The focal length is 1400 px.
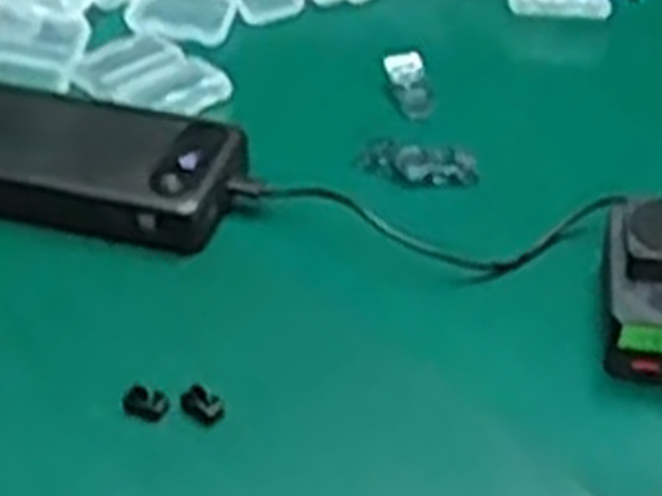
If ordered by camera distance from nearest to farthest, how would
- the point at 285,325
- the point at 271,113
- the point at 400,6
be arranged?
1. the point at 285,325
2. the point at 271,113
3. the point at 400,6

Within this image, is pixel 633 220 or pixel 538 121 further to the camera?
pixel 538 121

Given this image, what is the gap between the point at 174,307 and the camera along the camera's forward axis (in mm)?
590

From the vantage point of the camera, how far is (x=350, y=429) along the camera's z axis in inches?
21.64

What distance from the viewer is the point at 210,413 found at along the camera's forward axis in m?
0.549

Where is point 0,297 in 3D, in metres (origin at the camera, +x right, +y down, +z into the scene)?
(-0.139, 0.021, 0.598)

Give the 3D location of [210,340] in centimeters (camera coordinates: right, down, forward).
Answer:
(-4.9, 3.8, 57.3)

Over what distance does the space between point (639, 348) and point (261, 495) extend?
15.9 centimetres

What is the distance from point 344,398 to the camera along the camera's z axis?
55.9cm

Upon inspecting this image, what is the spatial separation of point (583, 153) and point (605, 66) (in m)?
0.058

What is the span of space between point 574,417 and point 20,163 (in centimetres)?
27.6

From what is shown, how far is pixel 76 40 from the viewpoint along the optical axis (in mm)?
757

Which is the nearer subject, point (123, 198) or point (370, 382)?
point (370, 382)

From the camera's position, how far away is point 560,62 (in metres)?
0.792

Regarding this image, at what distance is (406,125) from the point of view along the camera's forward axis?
0.696 metres

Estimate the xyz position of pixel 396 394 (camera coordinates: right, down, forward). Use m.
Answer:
(0.026, 0.059, 0.561)

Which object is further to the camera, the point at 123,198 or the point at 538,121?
the point at 538,121

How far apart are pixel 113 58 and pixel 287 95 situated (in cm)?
9.8

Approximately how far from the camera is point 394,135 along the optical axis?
2.259 ft

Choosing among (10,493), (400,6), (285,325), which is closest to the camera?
(10,493)

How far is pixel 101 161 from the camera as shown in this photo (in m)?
0.640

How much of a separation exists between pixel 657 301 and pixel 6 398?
26.0 cm
